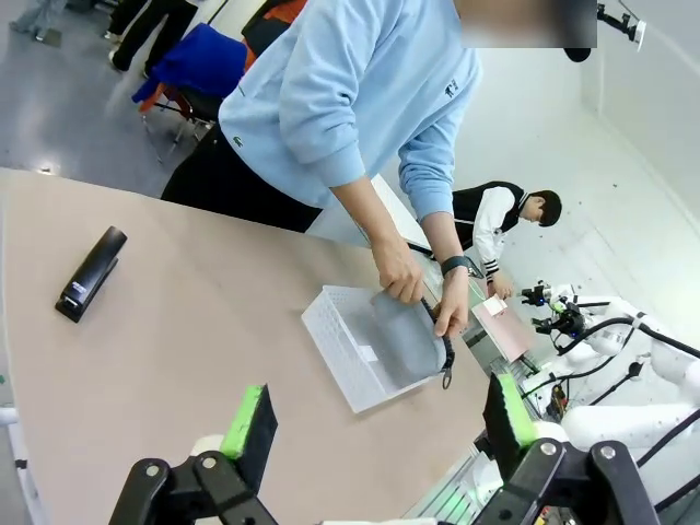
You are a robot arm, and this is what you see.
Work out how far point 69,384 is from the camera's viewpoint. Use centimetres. about 30.5 cm
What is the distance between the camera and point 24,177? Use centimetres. about 38.9 cm
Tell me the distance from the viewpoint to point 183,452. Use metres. about 0.355 m
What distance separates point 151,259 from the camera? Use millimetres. about 497 mm
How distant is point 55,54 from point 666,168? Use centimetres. about 464.2 cm
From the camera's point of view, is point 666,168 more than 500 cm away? no
